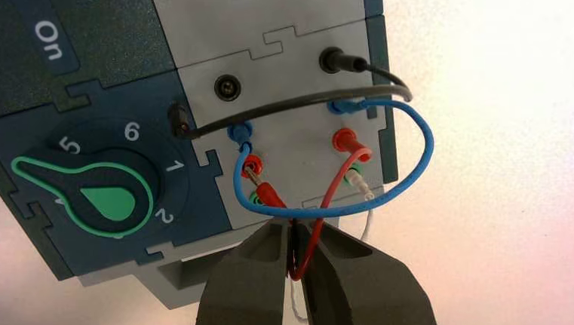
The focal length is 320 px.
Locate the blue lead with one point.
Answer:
[407,183]

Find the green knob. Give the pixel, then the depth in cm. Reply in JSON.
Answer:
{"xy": [112, 203], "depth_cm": 15.2}

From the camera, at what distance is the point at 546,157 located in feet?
1.10

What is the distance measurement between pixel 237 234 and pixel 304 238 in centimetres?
9.5

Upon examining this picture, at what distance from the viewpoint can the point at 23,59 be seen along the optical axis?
0.14 meters

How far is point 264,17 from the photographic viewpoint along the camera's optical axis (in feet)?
0.51

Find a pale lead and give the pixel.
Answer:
(367, 222)

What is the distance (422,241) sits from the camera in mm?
345

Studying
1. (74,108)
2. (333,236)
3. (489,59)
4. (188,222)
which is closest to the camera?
(333,236)

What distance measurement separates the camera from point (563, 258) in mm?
399

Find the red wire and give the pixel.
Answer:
(333, 183)

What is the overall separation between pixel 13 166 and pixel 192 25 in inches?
4.04

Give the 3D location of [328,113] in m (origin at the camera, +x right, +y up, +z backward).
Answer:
(0.023, 0.027, -0.179)

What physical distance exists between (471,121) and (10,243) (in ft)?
1.37

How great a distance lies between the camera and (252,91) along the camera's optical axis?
166 millimetres

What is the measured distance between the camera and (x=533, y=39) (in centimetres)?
28.2

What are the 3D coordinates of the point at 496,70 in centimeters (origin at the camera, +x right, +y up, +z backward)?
(18.2, 8.0, -28.6)

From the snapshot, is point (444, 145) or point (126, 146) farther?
point (444, 145)

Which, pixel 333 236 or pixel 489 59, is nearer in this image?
pixel 333 236

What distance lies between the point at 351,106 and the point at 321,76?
2.3 centimetres

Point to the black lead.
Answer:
(279, 107)

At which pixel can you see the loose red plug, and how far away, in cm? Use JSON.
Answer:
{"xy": [269, 196], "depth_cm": 15.2}

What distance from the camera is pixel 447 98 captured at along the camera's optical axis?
28.8 cm
